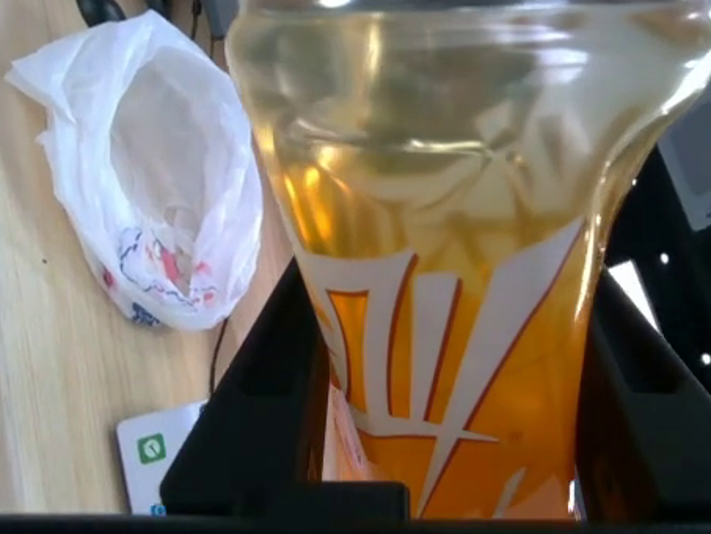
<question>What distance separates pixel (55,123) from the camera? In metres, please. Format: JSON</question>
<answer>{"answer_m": 0.382}</answer>
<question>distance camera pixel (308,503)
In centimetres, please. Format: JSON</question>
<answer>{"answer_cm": 6.2}</answer>
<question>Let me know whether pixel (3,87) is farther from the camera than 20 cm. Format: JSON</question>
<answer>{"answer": true}</answer>
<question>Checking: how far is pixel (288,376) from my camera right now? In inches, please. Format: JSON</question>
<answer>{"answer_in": 3.3}</answer>
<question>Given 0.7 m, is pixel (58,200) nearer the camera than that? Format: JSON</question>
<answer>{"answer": true}</answer>
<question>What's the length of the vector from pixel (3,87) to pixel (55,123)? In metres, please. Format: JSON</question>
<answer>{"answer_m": 0.053}</answer>
